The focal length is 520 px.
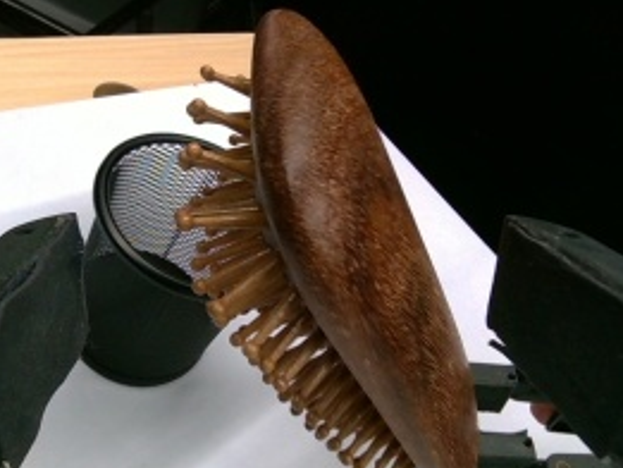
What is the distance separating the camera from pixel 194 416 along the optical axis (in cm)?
26.7

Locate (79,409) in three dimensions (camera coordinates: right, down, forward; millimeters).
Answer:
(-112, 85, 238)

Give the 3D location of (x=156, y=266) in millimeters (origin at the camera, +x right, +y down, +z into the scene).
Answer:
(-60, 12, 194)

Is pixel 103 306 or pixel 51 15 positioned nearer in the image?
pixel 103 306

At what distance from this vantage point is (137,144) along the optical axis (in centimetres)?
22.5

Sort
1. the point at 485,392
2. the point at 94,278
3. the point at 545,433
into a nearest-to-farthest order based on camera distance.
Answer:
1. the point at 485,392
2. the point at 94,278
3. the point at 545,433

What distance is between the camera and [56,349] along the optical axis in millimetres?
84

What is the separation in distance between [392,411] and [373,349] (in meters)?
0.02

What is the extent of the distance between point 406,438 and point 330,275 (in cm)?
4.2

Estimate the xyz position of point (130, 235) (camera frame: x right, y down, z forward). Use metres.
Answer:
(-0.100, 0.001, 0.277)

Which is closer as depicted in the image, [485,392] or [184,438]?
[485,392]

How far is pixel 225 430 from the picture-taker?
0.892 ft

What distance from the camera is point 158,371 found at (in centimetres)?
25.7

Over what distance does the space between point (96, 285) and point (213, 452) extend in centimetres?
10.9

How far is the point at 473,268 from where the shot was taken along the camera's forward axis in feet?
1.63

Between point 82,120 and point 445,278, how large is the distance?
321 millimetres

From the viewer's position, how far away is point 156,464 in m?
0.24

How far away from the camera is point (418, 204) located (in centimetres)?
51.6

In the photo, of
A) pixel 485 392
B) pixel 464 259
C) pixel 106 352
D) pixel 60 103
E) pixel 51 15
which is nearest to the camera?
pixel 485 392

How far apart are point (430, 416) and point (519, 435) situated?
84mm

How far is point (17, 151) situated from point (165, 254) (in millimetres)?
118

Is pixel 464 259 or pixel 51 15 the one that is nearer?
pixel 464 259

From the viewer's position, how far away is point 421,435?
0.376 feet
